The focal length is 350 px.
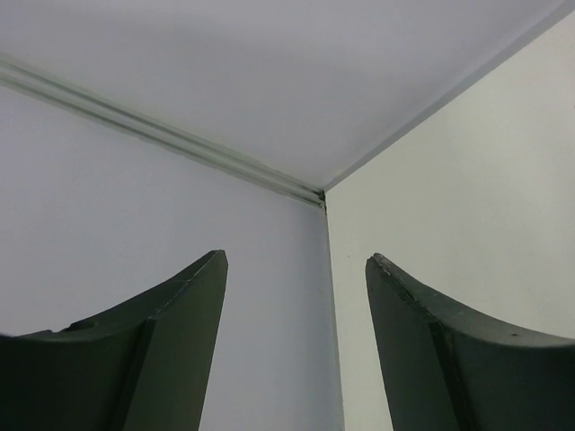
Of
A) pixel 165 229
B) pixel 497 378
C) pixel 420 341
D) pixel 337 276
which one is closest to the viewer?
pixel 497 378

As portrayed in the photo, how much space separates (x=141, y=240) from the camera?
1.703 ft

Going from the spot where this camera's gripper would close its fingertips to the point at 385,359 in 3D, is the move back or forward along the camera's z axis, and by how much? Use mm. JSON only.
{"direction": "back", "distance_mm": 33}

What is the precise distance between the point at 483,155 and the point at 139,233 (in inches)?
19.35

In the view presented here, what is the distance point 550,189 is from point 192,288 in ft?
1.35

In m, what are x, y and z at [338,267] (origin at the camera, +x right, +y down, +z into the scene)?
(0.082, 0.091, 0.626)

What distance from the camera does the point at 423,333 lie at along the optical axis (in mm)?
82

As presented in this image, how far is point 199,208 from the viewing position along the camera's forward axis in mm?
601

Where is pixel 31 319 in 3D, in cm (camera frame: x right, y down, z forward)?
(-30.3, 12.0, 40.3)

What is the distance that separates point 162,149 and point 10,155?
21.2cm

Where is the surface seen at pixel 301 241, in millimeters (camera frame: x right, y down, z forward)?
(19, 50, 709)

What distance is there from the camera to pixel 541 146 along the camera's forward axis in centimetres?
39.4

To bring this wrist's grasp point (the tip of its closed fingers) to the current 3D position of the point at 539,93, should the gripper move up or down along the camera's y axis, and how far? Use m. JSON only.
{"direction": "up", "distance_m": 0.165}

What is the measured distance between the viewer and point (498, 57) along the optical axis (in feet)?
1.57

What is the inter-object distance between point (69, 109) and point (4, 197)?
0.558 feet

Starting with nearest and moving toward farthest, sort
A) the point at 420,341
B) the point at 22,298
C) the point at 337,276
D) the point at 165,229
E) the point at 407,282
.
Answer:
1. the point at 420,341
2. the point at 407,282
3. the point at 22,298
4. the point at 165,229
5. the point at 337,276

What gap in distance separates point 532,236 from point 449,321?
0.37 m

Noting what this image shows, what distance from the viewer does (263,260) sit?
634mm

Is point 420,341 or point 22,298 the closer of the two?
point 420,341

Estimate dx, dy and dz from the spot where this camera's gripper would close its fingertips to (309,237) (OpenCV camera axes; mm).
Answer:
(35, 25, 578)

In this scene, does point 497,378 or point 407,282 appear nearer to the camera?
point 497,378

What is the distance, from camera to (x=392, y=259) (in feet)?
1.73

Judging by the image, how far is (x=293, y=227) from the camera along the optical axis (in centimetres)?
71.4

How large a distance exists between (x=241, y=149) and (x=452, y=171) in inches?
14.57

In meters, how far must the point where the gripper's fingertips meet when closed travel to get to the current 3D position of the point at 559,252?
0.34

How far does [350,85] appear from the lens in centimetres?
54.2
